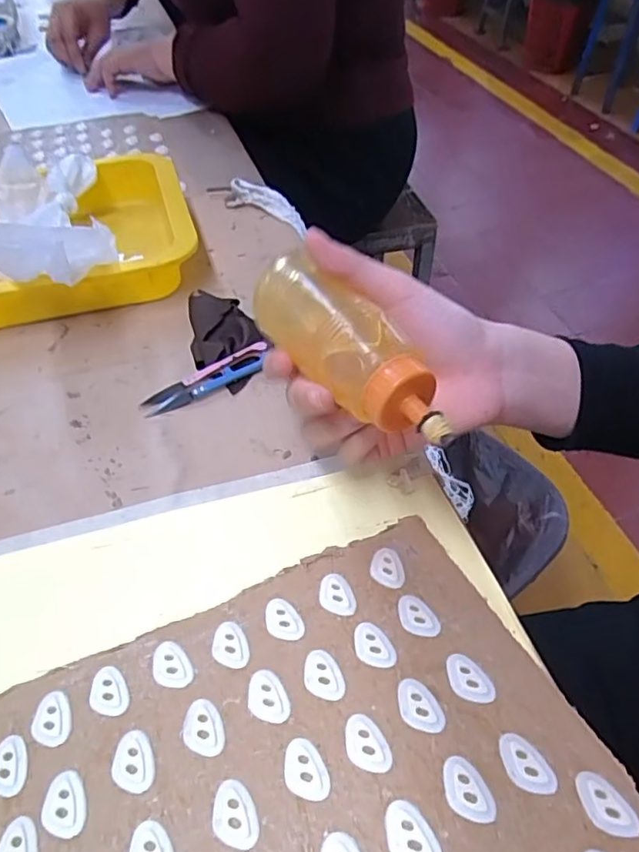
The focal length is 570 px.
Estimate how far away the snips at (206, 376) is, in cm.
40.1
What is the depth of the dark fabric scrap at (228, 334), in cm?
42.1
